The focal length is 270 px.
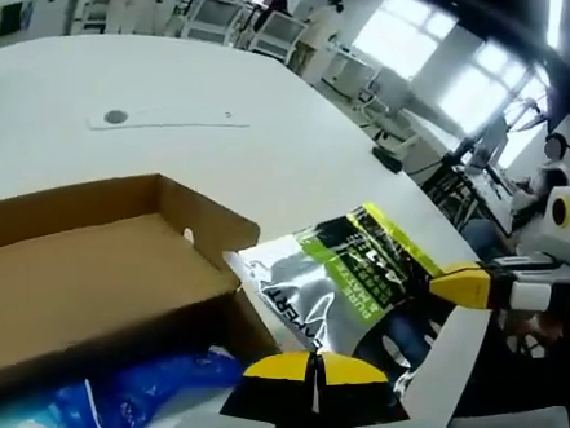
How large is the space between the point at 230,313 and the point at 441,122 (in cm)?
443.4

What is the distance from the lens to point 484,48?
2.765 metres

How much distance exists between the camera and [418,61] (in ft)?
11.732

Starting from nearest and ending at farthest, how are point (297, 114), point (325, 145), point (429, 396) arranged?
1. point (429, 396)
2. point (325, 145)
3. point (297, 114)

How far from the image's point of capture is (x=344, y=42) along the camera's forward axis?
4236 mm

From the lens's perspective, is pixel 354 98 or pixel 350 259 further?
pixel 354 98

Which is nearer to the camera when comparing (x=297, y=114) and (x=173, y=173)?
(x=173, y=173)

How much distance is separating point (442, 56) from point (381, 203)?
438.3 centimetres

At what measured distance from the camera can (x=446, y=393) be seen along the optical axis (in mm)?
248

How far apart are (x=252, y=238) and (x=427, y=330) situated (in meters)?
0.134

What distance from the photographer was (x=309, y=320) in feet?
0.429

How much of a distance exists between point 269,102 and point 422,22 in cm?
462.4

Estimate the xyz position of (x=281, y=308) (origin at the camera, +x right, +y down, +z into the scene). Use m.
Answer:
(-0.002, 0.045, 0.126)

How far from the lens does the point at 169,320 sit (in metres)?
0.128

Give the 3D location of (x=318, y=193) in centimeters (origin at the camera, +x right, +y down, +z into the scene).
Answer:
(5.4, -3.3, 43.4)

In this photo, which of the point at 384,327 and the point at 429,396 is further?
the point at 429,396

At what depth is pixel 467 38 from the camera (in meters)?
2.900

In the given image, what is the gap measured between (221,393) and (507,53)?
481.2 cm

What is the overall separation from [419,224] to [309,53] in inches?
126.06

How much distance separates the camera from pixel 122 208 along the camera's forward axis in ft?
0.741

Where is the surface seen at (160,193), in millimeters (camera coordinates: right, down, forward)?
(-121, -21, 245)

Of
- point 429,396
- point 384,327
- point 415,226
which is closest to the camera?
point 384,327

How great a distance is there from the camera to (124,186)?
0.729ft
